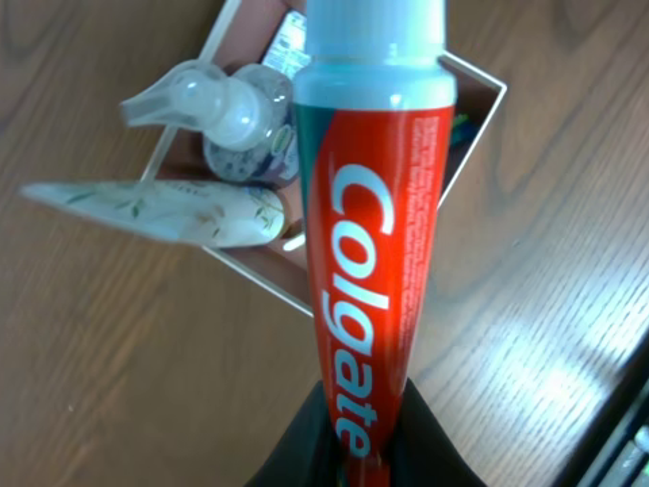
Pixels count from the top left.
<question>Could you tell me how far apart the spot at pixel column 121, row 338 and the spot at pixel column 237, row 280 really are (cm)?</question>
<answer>13.5 centimetres</answer>
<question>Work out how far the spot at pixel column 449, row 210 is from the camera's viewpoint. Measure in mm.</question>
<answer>360 millimetres</answer>
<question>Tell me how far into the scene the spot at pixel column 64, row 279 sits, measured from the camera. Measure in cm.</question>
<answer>44.7 centimetres</answer>
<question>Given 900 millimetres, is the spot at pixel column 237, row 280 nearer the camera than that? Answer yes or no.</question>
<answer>Yes</answer>
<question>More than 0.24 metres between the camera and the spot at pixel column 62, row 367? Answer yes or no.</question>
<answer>Yes</answer>
